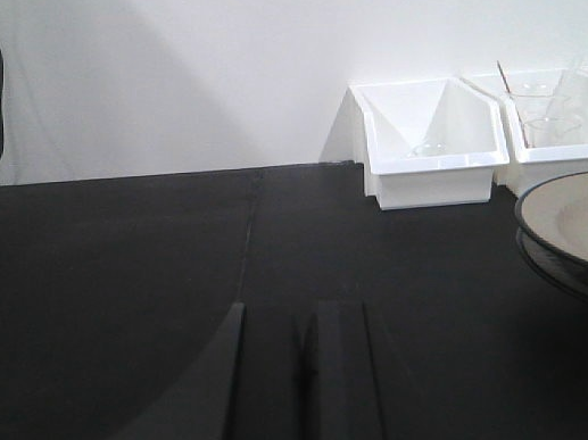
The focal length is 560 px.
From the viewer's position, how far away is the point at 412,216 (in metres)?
0.645

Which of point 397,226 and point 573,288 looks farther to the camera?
point 397,226

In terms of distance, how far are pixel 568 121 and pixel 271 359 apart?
0.794 metres

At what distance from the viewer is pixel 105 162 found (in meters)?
0.870

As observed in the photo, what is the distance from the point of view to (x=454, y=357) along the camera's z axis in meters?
0.411

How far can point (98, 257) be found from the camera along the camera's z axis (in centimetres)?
62.3

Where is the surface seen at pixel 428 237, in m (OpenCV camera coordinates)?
(0.142, 0.018, 0.595)

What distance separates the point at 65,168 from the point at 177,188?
0.201 meters

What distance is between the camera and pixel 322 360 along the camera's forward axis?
3.72 inches

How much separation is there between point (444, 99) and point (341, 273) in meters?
0.391

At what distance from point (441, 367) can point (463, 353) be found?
2.4cm

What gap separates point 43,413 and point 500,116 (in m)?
0.540

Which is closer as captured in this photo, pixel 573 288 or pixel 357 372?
pixel 357 372

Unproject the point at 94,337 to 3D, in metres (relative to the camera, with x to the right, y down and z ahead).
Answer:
(-0.166, 0.098, 0.481)

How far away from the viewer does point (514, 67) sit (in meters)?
0.811

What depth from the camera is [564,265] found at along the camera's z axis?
393 millimetres

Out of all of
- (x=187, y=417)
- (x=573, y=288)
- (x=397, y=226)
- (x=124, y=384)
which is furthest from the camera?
(x=397, y=226)

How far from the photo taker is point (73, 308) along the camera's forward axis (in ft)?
1.733

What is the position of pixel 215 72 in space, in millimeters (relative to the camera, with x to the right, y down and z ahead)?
(-115, -216, 816)

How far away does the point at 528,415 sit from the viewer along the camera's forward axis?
13.78 inches

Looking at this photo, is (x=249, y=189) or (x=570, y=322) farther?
(x=249, y=189)

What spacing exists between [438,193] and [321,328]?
1.899 ft

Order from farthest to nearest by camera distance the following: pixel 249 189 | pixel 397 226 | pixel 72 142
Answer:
pixel 72 142 → pixel 249 189 → pixel 397 226
